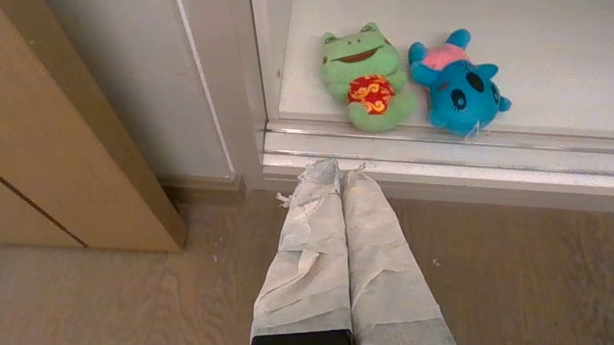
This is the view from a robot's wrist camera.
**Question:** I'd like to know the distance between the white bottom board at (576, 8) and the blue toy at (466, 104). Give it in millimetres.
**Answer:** approx. 401 millimeters

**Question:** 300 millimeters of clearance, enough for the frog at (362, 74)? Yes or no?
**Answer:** yes

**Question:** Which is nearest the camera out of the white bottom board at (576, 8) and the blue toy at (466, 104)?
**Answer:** the blue toy

